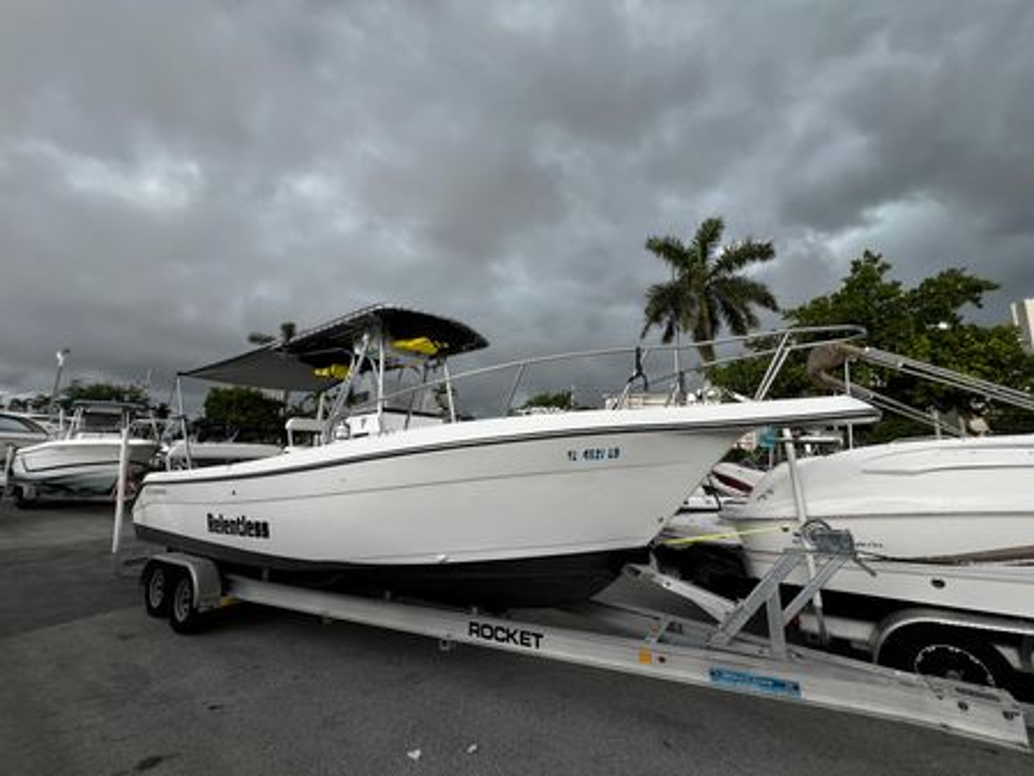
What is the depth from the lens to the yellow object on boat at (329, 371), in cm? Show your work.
Edge pixels: (314, 369), (348, 374)
True span across the view: about 32.2 cm
Apparent span = sqrt((348 - 314)^2 + (374 - 369)^2) = 34 px
Focal length: about 560 px
Distance = focal length * true span / apparent span = 560 * 32.2 / 34 = 530.4 cm
